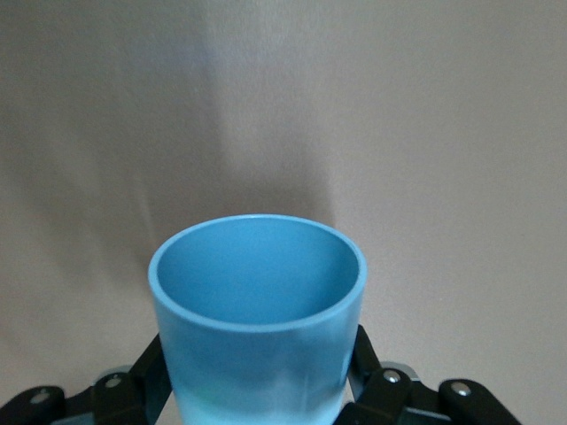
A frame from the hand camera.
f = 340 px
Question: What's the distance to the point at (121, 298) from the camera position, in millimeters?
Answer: Somewhere near 173 millimeters.

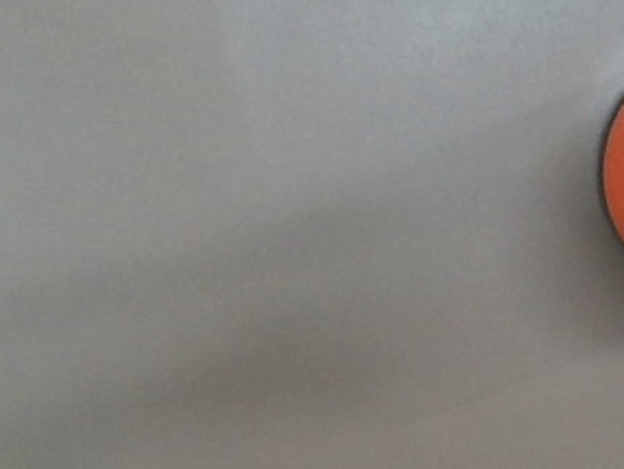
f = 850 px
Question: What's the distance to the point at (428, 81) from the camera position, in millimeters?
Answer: Somewhere near 607 millimeters.

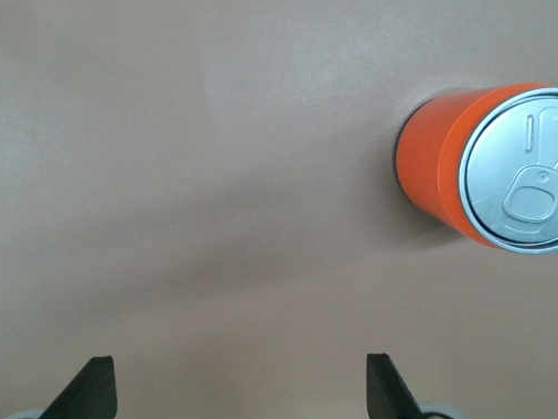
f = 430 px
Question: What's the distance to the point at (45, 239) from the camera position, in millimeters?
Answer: Somewhere near 649 millimeters.

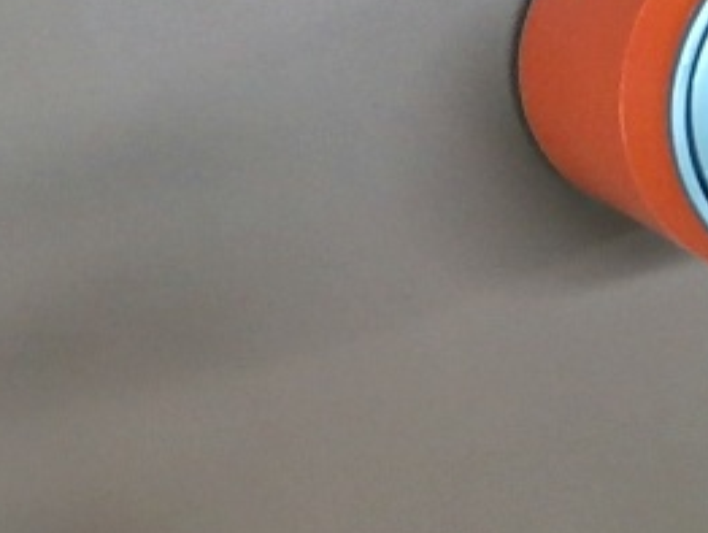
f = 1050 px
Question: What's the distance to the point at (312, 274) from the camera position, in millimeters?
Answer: Somewhere near 653 millimeters.

